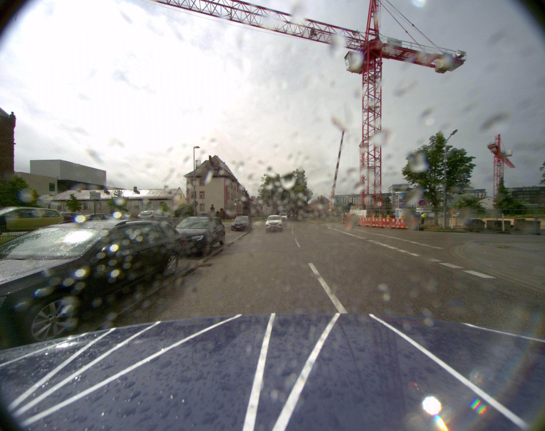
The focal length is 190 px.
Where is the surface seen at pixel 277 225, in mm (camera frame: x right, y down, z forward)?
(375, 709, 17330)

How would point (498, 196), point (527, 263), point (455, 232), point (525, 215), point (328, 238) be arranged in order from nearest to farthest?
point (527, 263)
point (328, 238)
point (455, 232)
point (525, 215)
point (498, 196)

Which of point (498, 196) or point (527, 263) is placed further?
point (498, 196)

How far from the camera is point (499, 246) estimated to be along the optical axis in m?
9.55

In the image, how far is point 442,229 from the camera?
1787 centimetres

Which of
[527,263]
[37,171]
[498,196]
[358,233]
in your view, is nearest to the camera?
[527,263]

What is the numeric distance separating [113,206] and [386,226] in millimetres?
56615

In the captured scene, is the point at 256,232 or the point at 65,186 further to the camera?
the point at 65,186

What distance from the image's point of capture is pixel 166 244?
16.4ft

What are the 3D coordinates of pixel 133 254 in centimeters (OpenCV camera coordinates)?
(-280, 74, 382)

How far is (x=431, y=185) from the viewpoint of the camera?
1902 cm

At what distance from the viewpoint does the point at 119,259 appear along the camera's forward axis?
3436 millimetres

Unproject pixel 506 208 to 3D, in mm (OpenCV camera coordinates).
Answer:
(47989, -1887, 39356)

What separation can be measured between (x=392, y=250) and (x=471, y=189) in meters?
16.5

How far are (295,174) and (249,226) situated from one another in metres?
49.2

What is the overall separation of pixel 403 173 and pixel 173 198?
50.8 meters

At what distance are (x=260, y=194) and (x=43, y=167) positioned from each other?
8403 cm

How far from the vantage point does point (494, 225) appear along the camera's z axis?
18211 mm

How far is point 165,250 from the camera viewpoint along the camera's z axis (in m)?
4.87

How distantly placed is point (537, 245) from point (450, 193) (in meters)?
10.5

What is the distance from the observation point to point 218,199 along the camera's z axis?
5058cm

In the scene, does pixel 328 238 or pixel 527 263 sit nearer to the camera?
pixel 527 263

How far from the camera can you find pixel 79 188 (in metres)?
55.9
